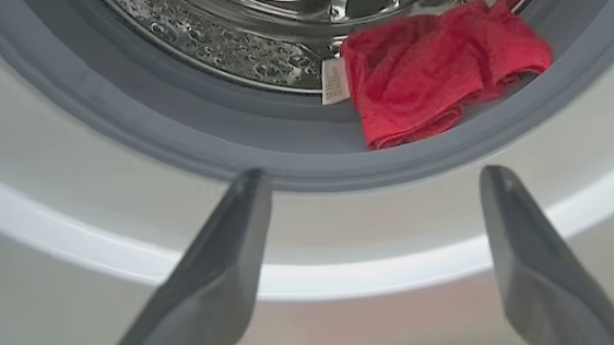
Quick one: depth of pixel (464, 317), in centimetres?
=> roughly 29.9 cm
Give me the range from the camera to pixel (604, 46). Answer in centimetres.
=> roughly 23.3 cm
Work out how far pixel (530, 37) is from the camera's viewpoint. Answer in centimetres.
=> roughly 25.5 cm
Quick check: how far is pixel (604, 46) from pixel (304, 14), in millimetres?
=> roughly 383 mm
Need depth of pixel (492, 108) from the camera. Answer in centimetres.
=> roughly 26.0 cm
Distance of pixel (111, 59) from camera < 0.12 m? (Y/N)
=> N
